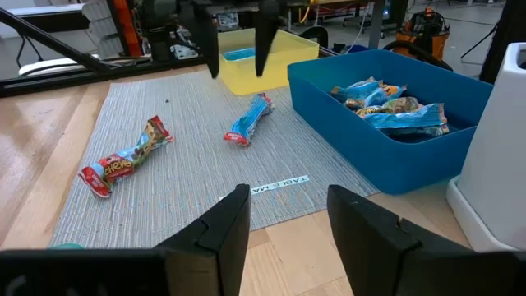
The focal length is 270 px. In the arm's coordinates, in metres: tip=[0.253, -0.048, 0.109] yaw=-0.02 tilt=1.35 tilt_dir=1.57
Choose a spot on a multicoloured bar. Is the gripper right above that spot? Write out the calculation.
Multicoloured bar: pixel (123, 160)
Going straight down, the gripper lands: below the image
Error right in the image ≈ -0.181 m
Error up in the image ≈ 0.168 m
Image right, in the arm's axes = (cos(yaw), sin(yaw)) = (cos(-0.02), sin(-0.02)) = (1.000, -0.020)
Image up, in the arm's axes = (-sin(yaw), cos(yaw)) = (0.020, 1.000)
Move = error right × image right + error up × image up = -0.181 × (1.000, -0.020) + 0.168 × (0.020, 1.000) = (-0.178, 0.172) m
Target = tip + move = (0.253, -0.048) + (-0.178, 0.172) = (0.075, 0.124) m
Distance to move = √((-0.178)² + 0.172²) = 0.248 m
Lined up (within 0.02 m)? 0.248 ≥ 0.02, so no
